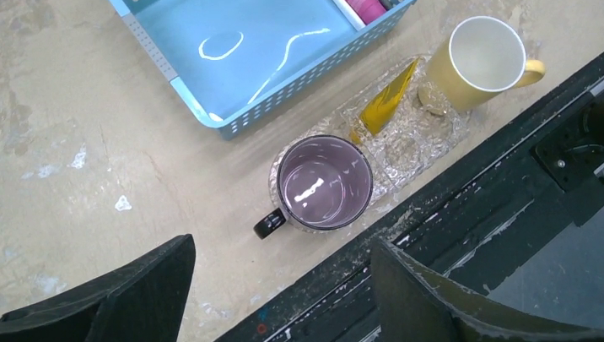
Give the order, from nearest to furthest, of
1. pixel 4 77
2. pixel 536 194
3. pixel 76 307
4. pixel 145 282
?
pixel 76 307
pixel 145 282
pixel 4 77
pixel 536 194

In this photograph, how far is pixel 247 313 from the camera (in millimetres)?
392

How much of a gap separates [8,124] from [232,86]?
25.1 centimetres

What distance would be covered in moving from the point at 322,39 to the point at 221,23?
12.6cm

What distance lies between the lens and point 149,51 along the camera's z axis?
13.60 inches

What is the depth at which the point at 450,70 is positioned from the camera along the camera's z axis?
360 millimetres

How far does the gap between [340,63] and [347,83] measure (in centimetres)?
2.5

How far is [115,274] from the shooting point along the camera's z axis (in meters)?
0.10

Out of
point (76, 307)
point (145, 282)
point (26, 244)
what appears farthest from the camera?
point (26, 244)

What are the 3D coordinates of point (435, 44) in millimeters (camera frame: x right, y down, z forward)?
(175, -165, 480)

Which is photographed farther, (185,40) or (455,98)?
(185,40)

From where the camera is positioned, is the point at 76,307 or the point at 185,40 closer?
the point at 76,307

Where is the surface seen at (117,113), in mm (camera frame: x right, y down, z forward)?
(-211, -65, 416)

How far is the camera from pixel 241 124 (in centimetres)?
40.0

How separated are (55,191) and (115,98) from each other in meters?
0.12

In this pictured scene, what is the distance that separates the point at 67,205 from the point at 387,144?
0.35 metres

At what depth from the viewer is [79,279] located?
37.8cm

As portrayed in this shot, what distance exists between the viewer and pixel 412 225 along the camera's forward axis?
0.43 meters

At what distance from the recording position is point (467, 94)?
0.37 metres

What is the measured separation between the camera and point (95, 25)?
432 mm

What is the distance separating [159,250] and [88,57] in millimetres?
397

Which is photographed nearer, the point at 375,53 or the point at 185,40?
the point at 185,40

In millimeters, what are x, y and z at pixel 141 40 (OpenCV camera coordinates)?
(-152, -124, 346)
